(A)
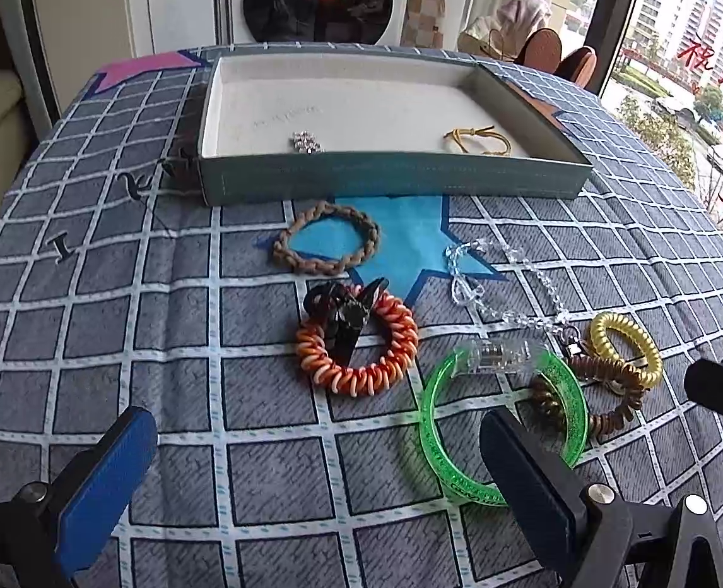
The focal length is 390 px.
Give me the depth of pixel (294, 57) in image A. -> roughly 33.4 centimetres
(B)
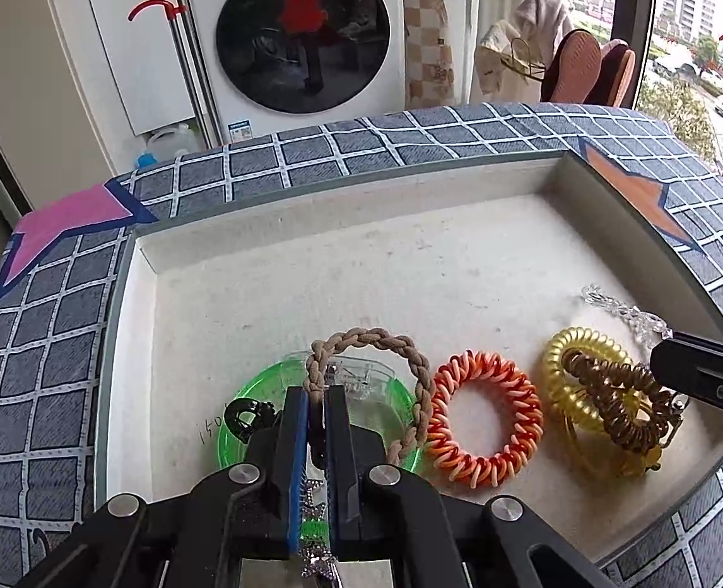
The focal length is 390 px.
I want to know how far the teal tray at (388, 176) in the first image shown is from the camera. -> roughly 23.1 centimetres
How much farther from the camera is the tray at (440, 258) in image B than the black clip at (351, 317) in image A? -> 5.0 centimetres
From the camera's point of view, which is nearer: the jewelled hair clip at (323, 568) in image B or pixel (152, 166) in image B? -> the jewelled hair clip at (323, 568) in image B
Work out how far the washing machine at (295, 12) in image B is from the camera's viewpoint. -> roughly 83.9 centimetres
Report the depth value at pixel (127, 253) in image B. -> roughly 17.7 centimetres
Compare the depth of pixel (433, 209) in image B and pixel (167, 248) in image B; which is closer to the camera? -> pixel (167, 248) in image B
